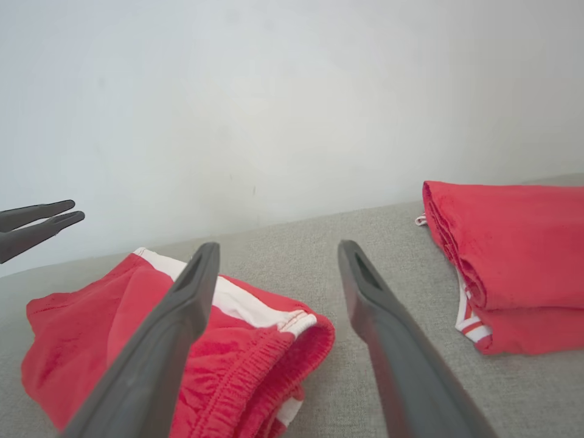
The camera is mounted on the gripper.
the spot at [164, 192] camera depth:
0.579 m
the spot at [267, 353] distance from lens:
0.145 m
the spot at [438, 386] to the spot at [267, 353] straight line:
0.105 m
